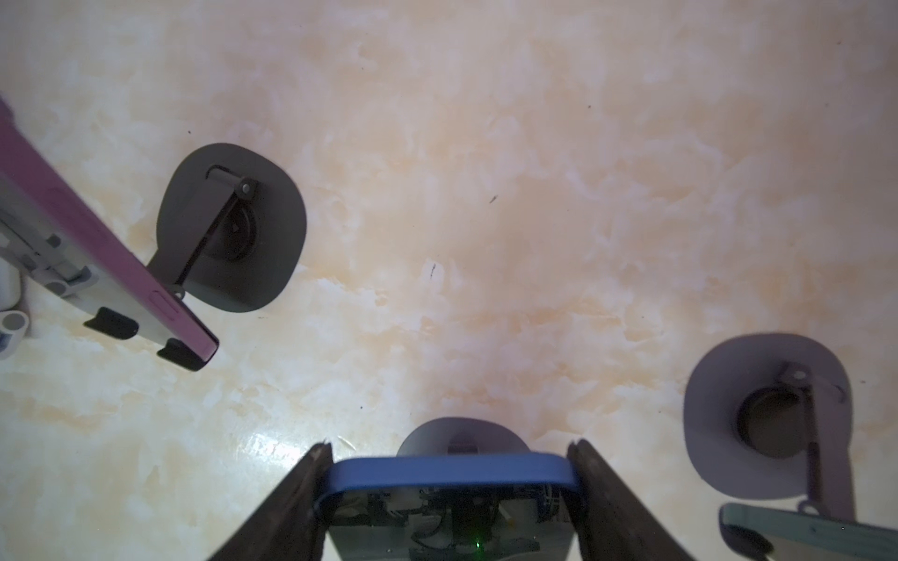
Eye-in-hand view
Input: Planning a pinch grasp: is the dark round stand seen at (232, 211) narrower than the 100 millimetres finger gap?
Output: yep
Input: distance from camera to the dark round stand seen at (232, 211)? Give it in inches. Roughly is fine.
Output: 6 inches
